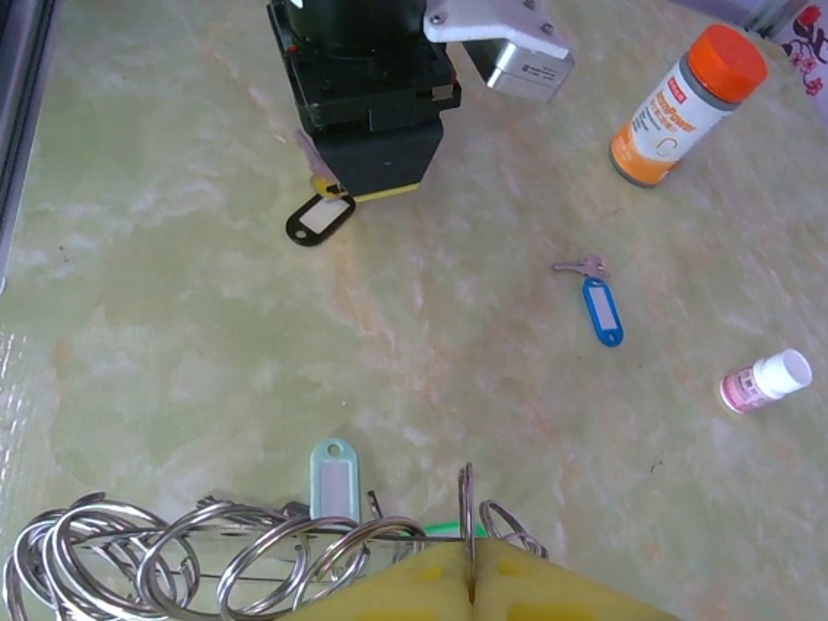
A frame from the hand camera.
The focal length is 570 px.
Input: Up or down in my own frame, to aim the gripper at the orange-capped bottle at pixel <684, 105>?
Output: Up
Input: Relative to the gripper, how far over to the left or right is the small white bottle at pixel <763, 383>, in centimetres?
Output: 19 cm right
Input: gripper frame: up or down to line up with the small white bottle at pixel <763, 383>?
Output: Down
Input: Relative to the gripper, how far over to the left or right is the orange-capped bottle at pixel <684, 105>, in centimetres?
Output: 15 cm right
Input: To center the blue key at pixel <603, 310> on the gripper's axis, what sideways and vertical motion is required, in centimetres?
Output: 9 cm right / 6 cm down
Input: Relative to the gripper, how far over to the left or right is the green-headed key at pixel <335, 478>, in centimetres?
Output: 6 cm left
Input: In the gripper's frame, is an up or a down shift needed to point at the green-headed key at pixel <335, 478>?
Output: Down
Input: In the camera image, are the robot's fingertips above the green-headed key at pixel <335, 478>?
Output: No
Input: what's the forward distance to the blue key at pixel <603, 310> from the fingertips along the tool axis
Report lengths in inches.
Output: Approx. 11 in
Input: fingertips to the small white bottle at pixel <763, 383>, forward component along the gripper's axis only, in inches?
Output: Approx. 10 in
